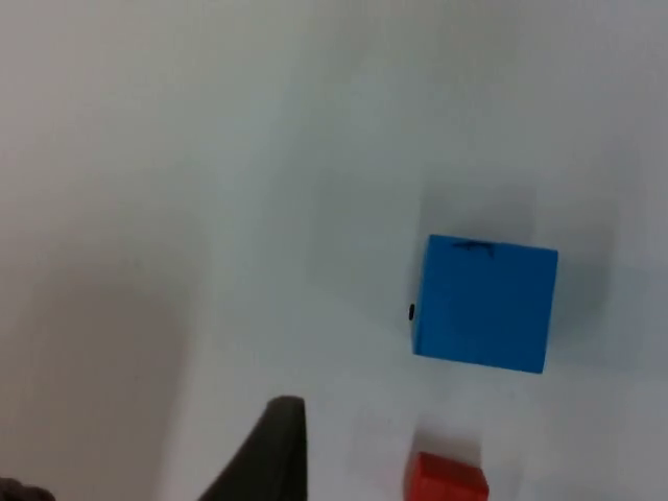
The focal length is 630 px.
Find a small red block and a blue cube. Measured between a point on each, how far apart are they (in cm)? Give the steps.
Small red block: at (449, 483), depth ≈ 27.0 cm
Blue cube: at (485, 303), depth ≈ 25.0 cm
Difference in the image plane ≈ 7.8 cm
Depth difference = 27.0 - 25.0 = 2.0 cm
Straight-line distance = √(difference in the image plane² + depth difference²) = √(7.8² + 2.0²) = 8.1 cm
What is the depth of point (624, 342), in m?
0.29
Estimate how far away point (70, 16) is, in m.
0.33
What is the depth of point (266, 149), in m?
0.31
